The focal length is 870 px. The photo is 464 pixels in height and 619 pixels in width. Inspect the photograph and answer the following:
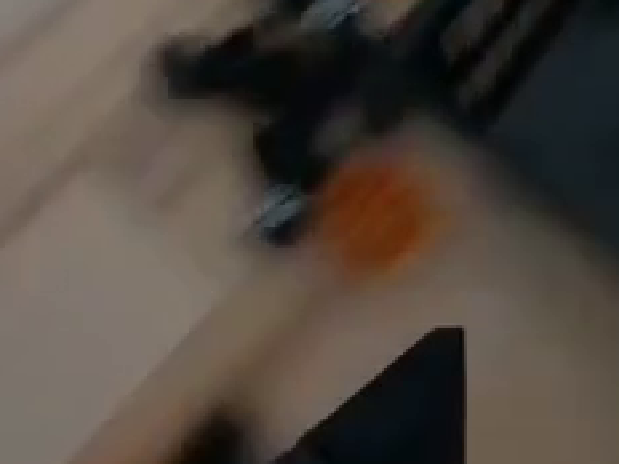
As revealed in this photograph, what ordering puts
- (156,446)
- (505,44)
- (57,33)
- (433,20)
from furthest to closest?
(57,33) → (156,446) → (505,44) → (433,20)

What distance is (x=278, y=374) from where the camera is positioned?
19.1cm

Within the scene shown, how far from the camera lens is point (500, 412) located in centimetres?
18.2

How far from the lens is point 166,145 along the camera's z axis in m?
0.20

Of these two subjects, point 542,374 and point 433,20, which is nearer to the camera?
point 433,20

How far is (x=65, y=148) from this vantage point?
20.7cm

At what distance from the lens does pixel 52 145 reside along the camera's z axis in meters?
0.21

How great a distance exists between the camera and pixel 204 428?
0.19 meters

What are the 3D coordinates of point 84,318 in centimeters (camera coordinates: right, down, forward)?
(-4.6, 1.8, 20.0)

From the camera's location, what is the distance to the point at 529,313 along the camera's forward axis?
18.5 cm

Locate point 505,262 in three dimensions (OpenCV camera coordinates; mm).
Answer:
(43, 7, 188)

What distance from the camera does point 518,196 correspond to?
0.624 feet

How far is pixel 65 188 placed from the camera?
206 millimetres

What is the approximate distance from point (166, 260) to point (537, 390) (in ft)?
0.28

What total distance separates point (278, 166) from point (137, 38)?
48 millimetres

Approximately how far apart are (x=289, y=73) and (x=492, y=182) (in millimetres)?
51

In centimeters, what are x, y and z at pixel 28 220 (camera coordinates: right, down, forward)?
(-5.9, -0.3, 20.5)

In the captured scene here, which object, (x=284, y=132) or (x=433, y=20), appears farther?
(x=284, y=132)

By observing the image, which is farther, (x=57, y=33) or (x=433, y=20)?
(x=57, y=33)

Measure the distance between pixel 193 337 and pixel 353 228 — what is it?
41 millimetres

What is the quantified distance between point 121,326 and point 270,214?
1.58 inches

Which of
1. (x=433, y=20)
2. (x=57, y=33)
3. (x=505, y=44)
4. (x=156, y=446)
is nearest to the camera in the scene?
(x=433, y=20)

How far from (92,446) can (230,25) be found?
0.10 m
